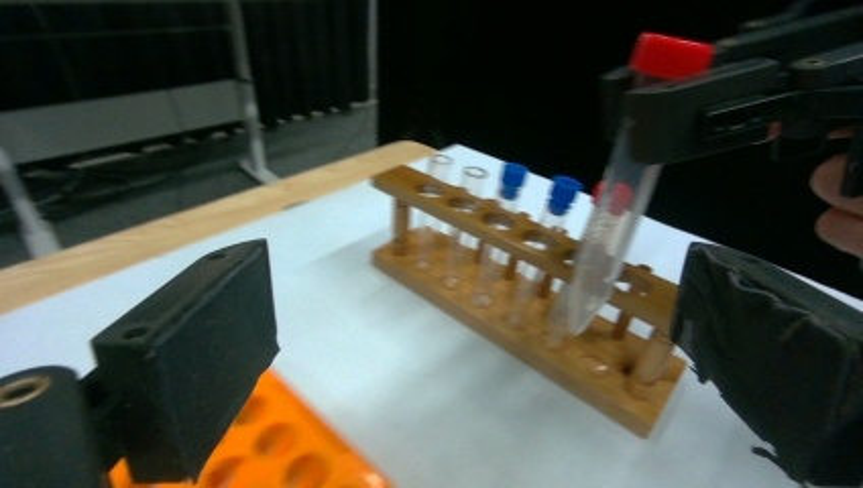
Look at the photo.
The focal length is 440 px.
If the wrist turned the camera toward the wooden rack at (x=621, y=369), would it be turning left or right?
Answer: Right
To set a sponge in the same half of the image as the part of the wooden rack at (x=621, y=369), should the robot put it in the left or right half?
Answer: Right
